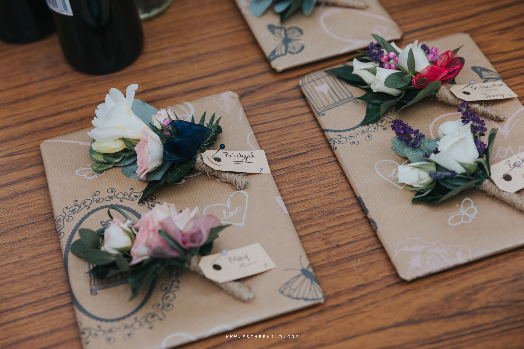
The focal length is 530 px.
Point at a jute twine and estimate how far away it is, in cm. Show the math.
Location: (475, 106)
Edge pixels: (437, 91), (504, 119)
Size in the image = sqrt((504 - 437)**2 + (119 - 91)**2) = 73 px
Physical size ~ 4.8 cm
Depth = focal length * physical size / size in the image = 530 * 4.8 / 73 = 34.8 cm
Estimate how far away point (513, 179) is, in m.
0.313
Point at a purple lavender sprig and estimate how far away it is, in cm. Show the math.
Location: (474, 126)
Edge pixels: (463, 100), (485, 153)
Size in the image = sqrt((485 - 463)**2 + (153 - 100)**2) = 57 px
Physical size ~ 3.4 cm
Depth = focal length * physical size / size in the image = 530 * 3.4 / 57 = 31.6 cm
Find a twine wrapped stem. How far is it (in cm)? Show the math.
Location: (227, 286)
Edge pixels: (186, 261), (253, 299)
Size in the image = sqrt((253 - 186)**2 + (299 - 261)**2) = 77 px
Physical size ~ 4.2 cm
Depth = focal length * physical size / size in the image = 530 * 4.2 / 77 = 28.9 cm
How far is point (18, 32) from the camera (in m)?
0.418
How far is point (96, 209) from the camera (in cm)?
32.7
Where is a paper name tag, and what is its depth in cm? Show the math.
Location: (235, 263)
Edge pixels: (201, 269), (270, 258)
Size in the image = sqrt((270 - 201)**2 + (269 - 258)**2) = 70 px
Physical size ~ 3.9 cm
Depth = focal length * physical size / size in the image = 530 * 3.9 / 70 = 29.5 cm
